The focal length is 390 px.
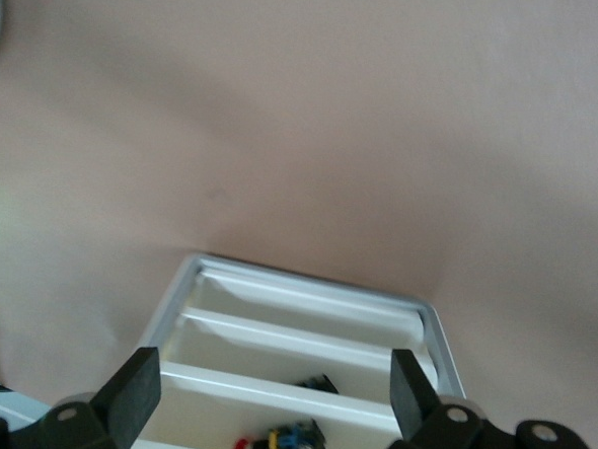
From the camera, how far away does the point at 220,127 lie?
376 mm

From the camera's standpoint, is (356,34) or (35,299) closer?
(356,34)

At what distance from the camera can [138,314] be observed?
0.510 meters

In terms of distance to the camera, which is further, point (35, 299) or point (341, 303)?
point (35, 299)

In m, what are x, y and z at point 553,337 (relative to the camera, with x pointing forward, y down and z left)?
(0.461, 0.133, -0.302)

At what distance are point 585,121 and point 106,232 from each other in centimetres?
49.5

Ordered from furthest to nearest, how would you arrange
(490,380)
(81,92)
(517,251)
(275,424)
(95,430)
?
(490,380) → (517,251) → (81,92) → (275,424) → (95,430)

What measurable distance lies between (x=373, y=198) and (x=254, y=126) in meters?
0.137

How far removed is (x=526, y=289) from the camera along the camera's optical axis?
0.432 m

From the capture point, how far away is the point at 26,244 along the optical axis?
472 mm

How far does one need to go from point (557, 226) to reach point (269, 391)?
32.3cm

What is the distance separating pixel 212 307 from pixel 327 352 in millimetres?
131

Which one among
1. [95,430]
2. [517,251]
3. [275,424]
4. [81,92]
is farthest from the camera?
[517,251]

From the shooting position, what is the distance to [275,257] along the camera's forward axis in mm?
445

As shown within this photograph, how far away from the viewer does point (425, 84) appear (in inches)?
13.34

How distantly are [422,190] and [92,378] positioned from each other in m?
0.542

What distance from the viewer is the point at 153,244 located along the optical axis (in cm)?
45.3

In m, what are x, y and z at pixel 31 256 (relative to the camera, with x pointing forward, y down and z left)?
(0.480, 0.040, 0.329)

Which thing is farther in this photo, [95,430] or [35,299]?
[35,299]

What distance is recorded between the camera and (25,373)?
59.5cm

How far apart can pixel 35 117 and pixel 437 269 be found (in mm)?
445

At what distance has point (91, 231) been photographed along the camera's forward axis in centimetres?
45.2

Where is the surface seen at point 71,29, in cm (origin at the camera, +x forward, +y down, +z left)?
(34.6, -17.3, 20.2)
